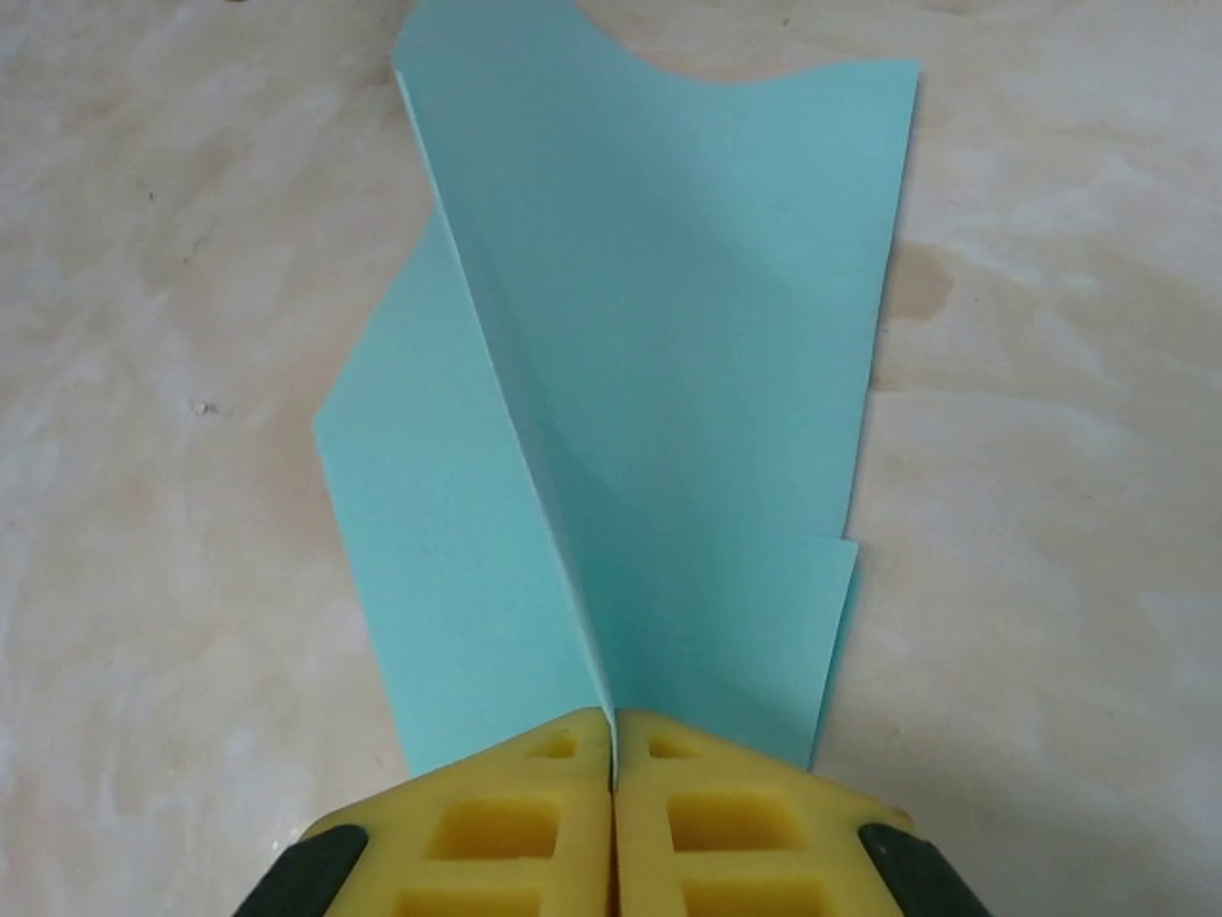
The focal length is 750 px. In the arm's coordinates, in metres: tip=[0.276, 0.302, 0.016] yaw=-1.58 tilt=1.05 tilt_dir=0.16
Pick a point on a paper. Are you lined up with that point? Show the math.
Paper: at (592, 415)
Spot straight below the gripper: (628, 759)
Offset right in the image ~ -0.005 m
Offset up in the image ~ 0.055 m
Image right, in the arm's axes = (cos(yaw), sin(yaw)) = (cos(-1.58), sin(-1.58)) = (-0.009, -1.000)
Image up, in the arm's axes = (-sin(yaw), cos(yaw)) = (1.000, -0.009)
Move = offset right * image right + offset up * image up = -0.005 * (-0.009, -1.000) + 0.055 * (1.000, -0.009) = (0.055, 0.005) m
Goal = tip + move = (0.276, 0.302) + (0.055, 0.005) = (0.331, 0.307) m
Distance to move = sqrt(0.055**2 + 0.005**2) = 0.055 m
Lined up (within 0.02 m)? 0.055 >= 0.02, so no
